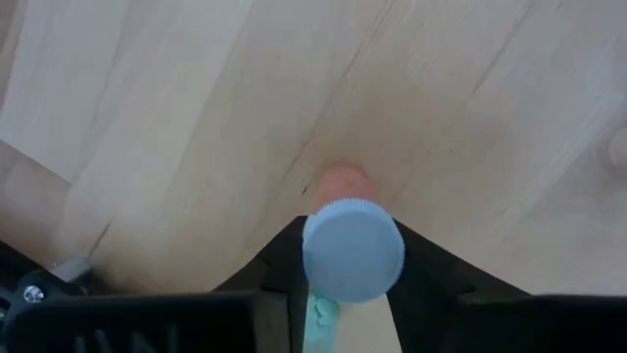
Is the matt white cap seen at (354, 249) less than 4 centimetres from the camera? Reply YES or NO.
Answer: NO.
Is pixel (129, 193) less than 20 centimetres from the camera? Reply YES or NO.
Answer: YES.
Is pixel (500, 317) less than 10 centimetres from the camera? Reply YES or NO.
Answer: YES.
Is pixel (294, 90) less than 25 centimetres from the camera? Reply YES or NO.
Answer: YES.
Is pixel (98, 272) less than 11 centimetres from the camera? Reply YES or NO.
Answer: NO.
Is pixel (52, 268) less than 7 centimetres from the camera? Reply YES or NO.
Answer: NO.
